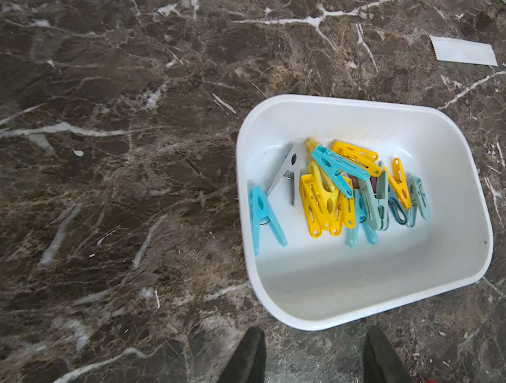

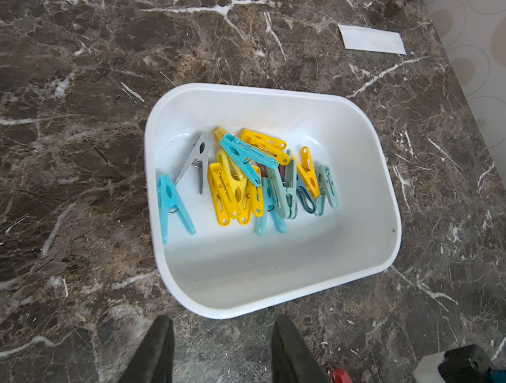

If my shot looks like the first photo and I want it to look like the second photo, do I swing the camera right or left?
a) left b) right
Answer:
b
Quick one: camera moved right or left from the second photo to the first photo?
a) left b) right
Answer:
a
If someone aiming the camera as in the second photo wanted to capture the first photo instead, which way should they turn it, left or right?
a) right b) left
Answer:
b
